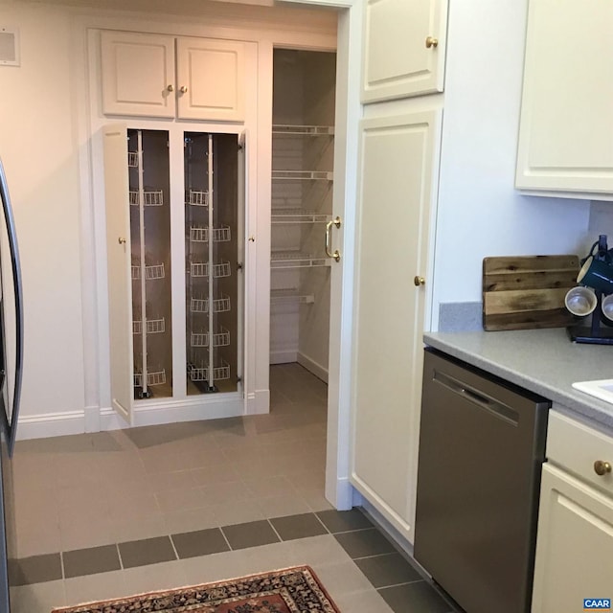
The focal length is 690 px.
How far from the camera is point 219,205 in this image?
4008mm

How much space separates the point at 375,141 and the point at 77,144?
1779 millimetres

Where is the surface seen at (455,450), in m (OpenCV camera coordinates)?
(0.45, 0.44, 2.09)

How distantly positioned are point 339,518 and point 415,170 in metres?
1.46

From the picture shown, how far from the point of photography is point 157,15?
359 cm

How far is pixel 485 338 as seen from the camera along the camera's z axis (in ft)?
7.29

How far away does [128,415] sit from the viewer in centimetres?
359

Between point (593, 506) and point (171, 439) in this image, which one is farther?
point (171, 439)

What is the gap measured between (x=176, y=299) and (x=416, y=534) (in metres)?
2.02

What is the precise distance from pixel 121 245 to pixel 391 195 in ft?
5.36

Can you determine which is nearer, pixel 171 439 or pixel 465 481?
pixel 465 481

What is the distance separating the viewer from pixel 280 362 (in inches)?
209

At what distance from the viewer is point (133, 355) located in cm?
389

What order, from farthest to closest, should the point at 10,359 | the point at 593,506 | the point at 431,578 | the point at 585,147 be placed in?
the point at 10,359
the point at 431,578
the point at 585,147
the point at 593,506

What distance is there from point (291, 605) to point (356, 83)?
1.89 m

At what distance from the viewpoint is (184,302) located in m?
3.86

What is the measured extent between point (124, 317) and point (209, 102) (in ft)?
4.07

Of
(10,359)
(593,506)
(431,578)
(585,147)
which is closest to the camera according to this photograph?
(593,506)

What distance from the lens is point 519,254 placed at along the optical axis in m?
2.37

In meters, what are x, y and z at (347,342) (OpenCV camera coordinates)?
(0.17, 0.15, 2.82)

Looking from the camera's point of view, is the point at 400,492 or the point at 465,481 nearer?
the point at 465,481

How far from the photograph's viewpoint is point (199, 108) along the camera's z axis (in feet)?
12.2

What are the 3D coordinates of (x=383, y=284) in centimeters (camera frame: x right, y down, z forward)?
(28, -8, 253)
